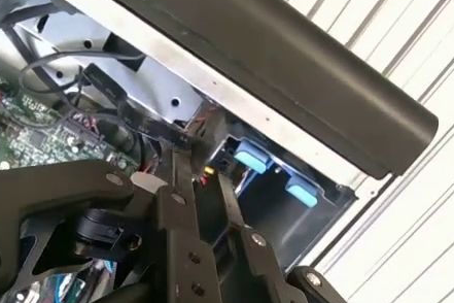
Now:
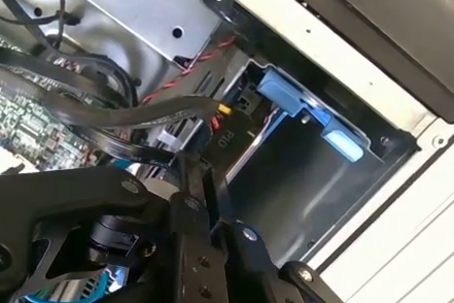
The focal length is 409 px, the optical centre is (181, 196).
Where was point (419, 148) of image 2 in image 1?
[357, 198]
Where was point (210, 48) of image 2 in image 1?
[202, 112]
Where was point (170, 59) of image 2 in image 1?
[170, 122]
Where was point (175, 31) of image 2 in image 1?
[173, 101]
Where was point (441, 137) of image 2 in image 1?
[372, 189]
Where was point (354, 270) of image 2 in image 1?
[340, 284]
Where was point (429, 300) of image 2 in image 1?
out of view
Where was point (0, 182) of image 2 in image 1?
on the gripper
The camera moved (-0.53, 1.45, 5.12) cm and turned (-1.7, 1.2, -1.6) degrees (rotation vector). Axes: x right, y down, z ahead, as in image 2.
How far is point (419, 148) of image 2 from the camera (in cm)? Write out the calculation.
In image 1: (357, 198)
Lens distortion: small
Without the rotation = (357, 198) rotated by (1.7, -1.2, 1.6) degrees = (347, 191)
Parallax in x = 347 - 419 = -72 px
Pixels from centre = 347 - 181 = 166 px
Depth = (focal length * move right - pixels from centre * move ahead) / parallax = (409 * (-0.53) - 166 * 5.12) / (-72) = (-216.77 - 849.92) / (-72) = -1066.69 / (-72) = 14.8 cm
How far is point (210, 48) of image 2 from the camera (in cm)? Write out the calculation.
In image 1: (202, 112)
Lens distortion: small
Without the rotation = (202, 112) rotated by (1.7, -1.2, 1.6) degrees = (196, 100)
Parallax in y = 100 - 48 = 52 px
Pixels from centre = 100 - 196 = -96 px
Depth = (focal length * move down - pixels from centre * move ahead) / parallax = (409 * 1.45 - (-96) * 5.12) / 52 = (593.05 - (-491.52)) / 52 = 1084.57 / 52 = 20.9 cm
